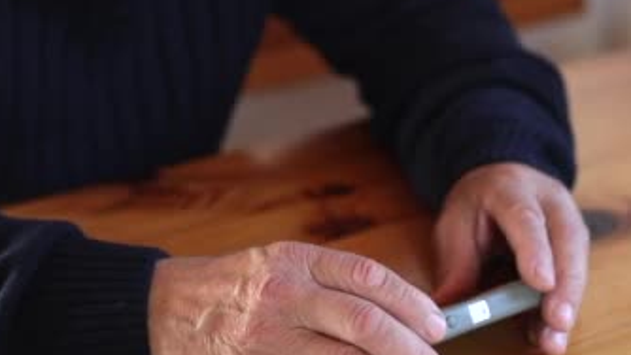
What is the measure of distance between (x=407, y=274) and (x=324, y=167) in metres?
0.21

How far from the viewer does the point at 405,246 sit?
85 cm

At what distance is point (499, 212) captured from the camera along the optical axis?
798 millimetres

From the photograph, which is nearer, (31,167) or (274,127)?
(31,167)

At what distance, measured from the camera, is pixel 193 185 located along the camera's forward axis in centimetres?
98

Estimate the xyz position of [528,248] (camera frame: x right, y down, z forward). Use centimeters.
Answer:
(13, 4, 75)

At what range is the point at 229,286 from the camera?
0.69 metres

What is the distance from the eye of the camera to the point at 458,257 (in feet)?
2.60

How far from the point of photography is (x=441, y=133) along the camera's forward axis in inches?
36.5

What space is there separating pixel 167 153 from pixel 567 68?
0.39 m

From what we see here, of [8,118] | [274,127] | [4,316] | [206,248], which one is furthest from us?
[274,127]

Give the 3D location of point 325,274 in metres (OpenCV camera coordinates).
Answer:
(0.01, 0.05, 0.68)

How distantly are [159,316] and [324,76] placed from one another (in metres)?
1.02

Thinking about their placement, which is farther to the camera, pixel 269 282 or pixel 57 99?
pixel 57 99

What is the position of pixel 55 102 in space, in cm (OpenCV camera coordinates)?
(-22, -6, 103)

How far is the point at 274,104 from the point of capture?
1731 mm

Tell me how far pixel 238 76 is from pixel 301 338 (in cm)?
53

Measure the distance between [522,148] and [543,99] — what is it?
0.09 metres

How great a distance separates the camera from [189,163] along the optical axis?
40.4 inches

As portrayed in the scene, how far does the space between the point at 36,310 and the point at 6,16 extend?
0.36 meters

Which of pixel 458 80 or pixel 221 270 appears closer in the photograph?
pixel 221 270

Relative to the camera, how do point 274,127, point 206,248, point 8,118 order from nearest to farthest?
1. point 206,248
2. point 8,118
3. point 274,127

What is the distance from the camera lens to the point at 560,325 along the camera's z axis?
697 mm
